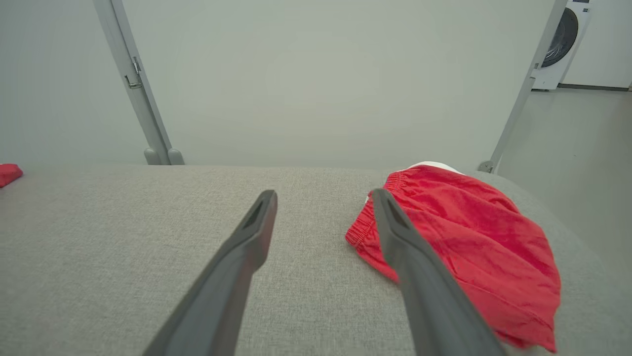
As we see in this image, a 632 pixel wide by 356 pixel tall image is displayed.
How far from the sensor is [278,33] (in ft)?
1.715

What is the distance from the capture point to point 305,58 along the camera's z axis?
545 mm

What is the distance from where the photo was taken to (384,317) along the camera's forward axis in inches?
7.66

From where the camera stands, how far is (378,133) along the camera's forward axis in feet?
2.058

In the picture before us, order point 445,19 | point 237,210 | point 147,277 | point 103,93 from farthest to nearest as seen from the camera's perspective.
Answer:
point 103,93, point 445,19, point 237,210, point 147,277

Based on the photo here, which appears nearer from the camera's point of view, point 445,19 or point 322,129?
point 445,19

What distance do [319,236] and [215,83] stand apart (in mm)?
502

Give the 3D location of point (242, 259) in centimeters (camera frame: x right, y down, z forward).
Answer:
(-2.3, 2.6, 7.5)

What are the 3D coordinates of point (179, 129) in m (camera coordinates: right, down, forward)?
(-0.373, -0.127, 0.665)

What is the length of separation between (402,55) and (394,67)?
0.029 metres

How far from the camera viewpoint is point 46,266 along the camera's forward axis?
0.219m

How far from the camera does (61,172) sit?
368 mm

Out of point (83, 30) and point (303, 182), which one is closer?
point (303, 182)

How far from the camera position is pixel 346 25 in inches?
19.85

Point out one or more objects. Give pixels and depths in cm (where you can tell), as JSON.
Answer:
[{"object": "washing machine", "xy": [562, 30]}, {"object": "shorts", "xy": [469, 238], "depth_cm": 21.1}]

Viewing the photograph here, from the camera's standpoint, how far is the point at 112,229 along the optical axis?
0.261m

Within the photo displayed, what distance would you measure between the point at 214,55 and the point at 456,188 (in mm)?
562

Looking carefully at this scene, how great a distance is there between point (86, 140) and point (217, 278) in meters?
0.899
